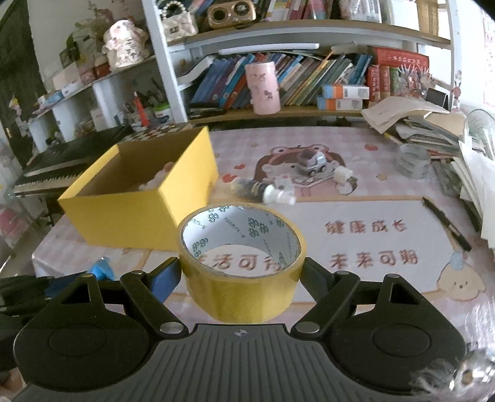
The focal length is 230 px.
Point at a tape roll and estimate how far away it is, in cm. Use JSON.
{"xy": [234, 299], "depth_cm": 10.1}
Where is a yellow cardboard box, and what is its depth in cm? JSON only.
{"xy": [104, 204], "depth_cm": 29.8}
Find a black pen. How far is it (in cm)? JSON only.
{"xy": [428, 204], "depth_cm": 30.9}
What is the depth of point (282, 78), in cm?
64.5
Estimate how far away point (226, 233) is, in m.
0.166
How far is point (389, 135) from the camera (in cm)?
51.9
